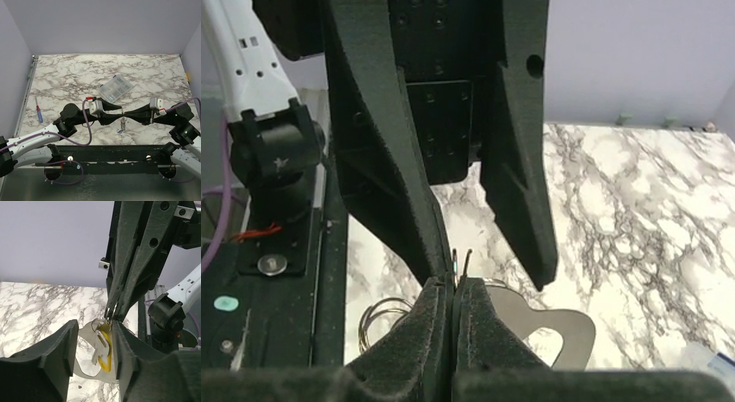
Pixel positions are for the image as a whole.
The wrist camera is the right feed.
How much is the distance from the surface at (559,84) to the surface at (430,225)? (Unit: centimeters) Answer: 74.7 centimeters
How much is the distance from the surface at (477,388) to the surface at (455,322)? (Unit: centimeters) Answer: 7.3 centimeters
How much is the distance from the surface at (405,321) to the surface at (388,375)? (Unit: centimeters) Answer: 2.9 centimeters
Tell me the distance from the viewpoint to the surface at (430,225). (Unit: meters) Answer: 0.153 meters
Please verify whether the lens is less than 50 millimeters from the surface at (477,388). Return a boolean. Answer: true
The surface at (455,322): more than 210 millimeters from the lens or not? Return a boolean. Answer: false
